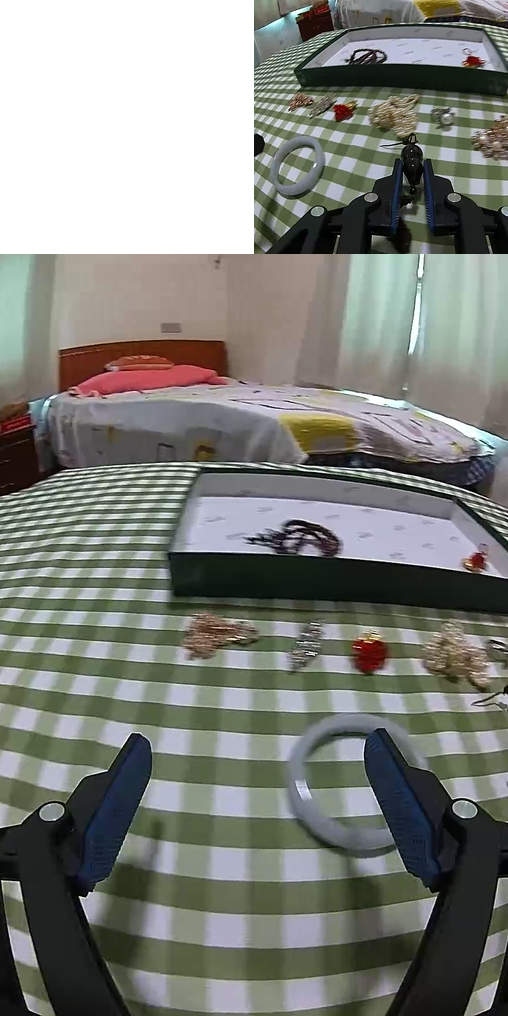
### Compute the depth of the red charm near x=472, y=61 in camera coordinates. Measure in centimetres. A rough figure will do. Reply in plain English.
From the viewpoint of this photo, the red charm near x=472, y=61 is 23 cm away.

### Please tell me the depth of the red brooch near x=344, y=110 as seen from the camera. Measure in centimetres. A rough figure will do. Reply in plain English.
The camera is separated from the red brooch near x=344, y=110 by 20 cm.

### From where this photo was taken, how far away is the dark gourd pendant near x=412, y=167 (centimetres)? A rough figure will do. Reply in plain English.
The camera depth at the dark gourd pendant near x=412, y=167 is 11 cm.

